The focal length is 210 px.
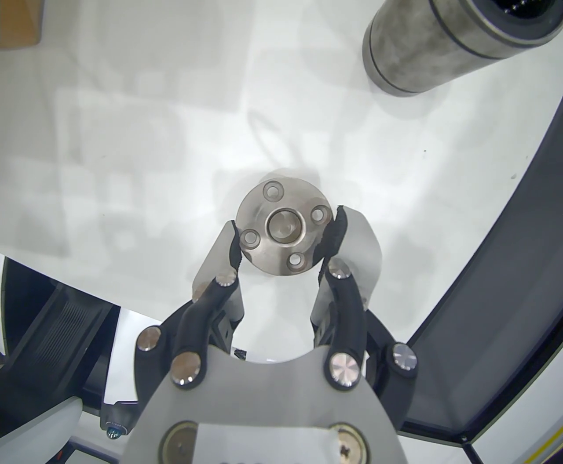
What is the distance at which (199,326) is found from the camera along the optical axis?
0.071m

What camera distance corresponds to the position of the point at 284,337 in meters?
0.172

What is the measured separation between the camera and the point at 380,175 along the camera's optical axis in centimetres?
13.1

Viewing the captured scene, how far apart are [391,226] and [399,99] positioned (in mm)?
79

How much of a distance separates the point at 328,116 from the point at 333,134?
1.1cm

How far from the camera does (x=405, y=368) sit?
6.6 cm

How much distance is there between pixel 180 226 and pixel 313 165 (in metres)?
0.099

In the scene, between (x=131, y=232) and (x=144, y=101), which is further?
(x=131, y=232)

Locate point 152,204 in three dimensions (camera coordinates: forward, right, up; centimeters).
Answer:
(14.2, -8.2, 1.4)

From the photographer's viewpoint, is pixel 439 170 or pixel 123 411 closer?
pixel 439 170

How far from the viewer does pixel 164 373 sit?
0.066 meters

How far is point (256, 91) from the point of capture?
0.392 ft

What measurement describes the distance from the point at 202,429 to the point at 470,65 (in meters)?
0.143

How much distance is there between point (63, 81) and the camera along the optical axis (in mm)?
120

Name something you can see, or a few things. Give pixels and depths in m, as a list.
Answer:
- flat round brushed-metal flange [283,226]: 0.108 m
- dull grey steel cylinder [440,44]: 0.067 m

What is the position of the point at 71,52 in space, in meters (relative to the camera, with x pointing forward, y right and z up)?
(0.115, -0.124, 0.108)

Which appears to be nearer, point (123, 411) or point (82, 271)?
point (82, 271)

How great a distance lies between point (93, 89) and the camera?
0.398 ft
